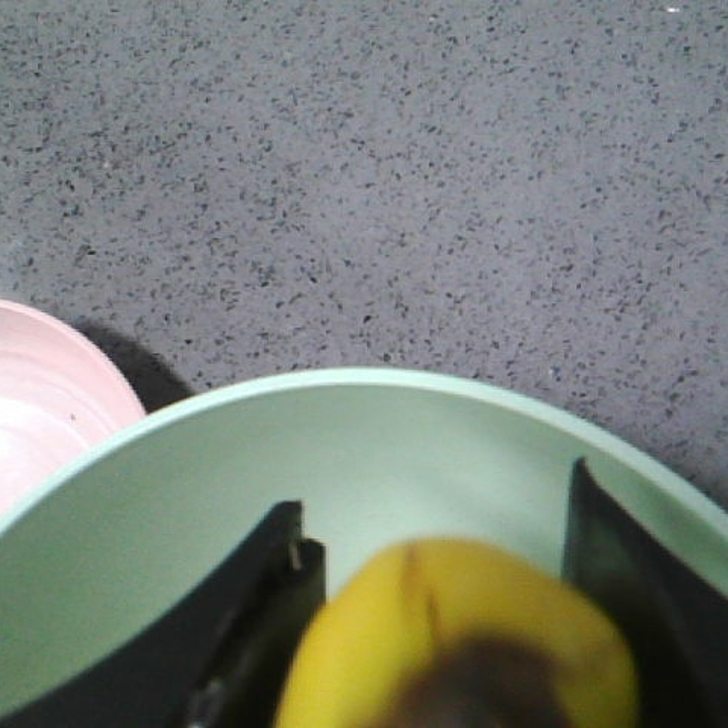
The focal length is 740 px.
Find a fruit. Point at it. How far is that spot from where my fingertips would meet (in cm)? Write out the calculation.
Where the fingertips would meet: pixel (443, 551), depth ≈ 11.7 cm
Fruit: pixel (460, 639), depth ≈ 7.7 cm
Ahead = object depth − fingertip depth = 7.7 − 11.7 = -4.0 cm
Right of the fingertips ≈ 0.1 cm
Down from the fingertips ≈ -0.2 cm
Distance = √(ahead² + right² + down²) = √((-4.0)² + 0.1² + (-0.2)²) = 4.0 cm
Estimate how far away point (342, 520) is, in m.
0.198
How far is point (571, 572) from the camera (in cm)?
11.1
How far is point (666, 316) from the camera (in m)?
0.242
